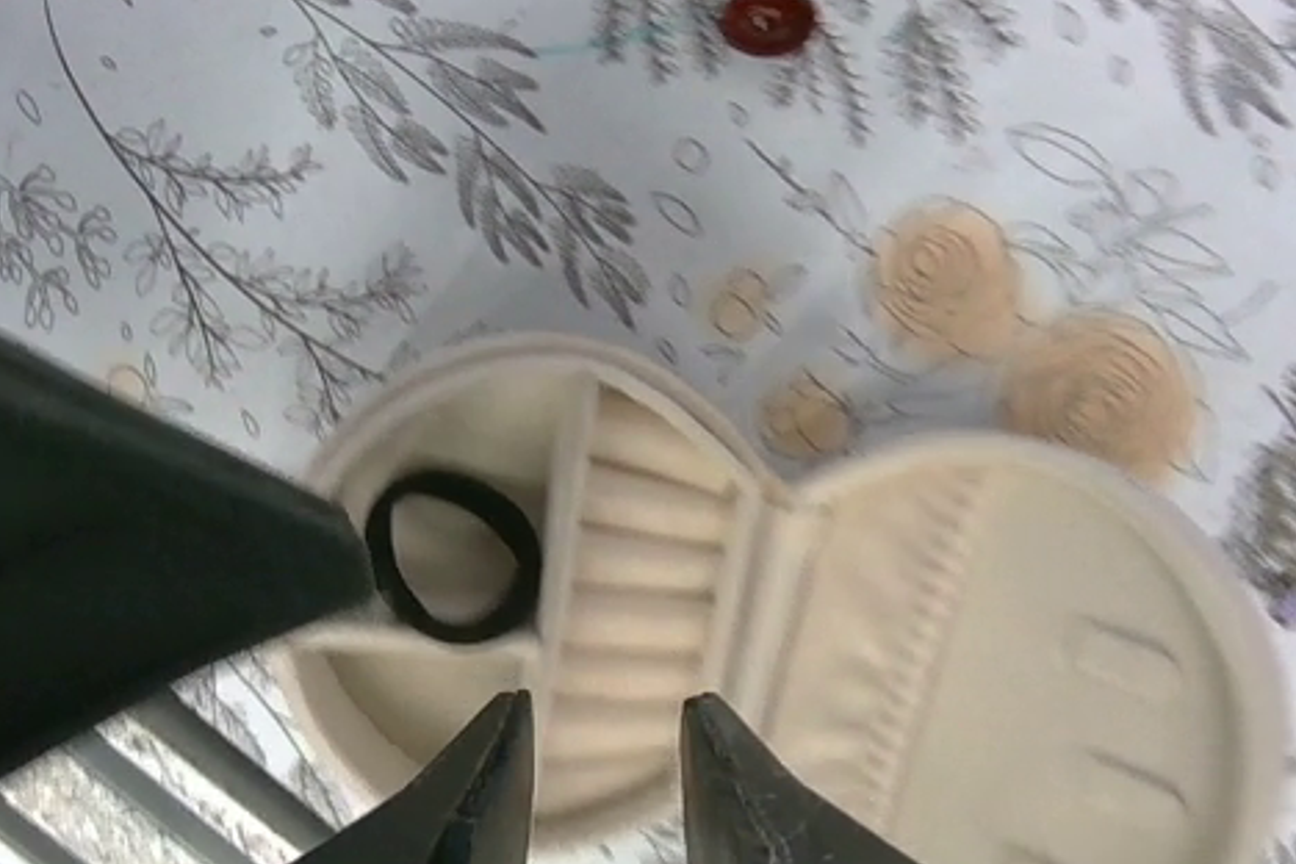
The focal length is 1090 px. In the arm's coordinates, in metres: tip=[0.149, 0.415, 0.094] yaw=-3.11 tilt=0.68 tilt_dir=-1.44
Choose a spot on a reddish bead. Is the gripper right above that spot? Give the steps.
Reddish bead: at (768, 20)
Spot straight below the gripper: (637, 618)
Gap right in the picture ≈ 0.023 m
Gap up in the picture ≈ 0.110 m
Picture right, in the arm's axes = (cos(yaw), sin(yaw)) = (cos(-3.11), sin(-3.11)) = (-1.000, -0.032)
Picture up, in the arm's axes = (-sin(yaw), cos(yaw)) = (0.032, -1.000)
Move = gap right × picture right + gap up × picture up = 0.023 × (-1.000, -0.032) + 0.110 × (0.032, -1.000) = (-0.019, -0.111) m
New position = tip + move = (0.149, 0.415) + (-0.019, -0.111) = (0.130, 0.304) m
Distance to move = √((-0.019)² + (-0.111)²) = 0.113 m
Lined up (within 0.02 m)? 0.113 ≥ 0.02, so no
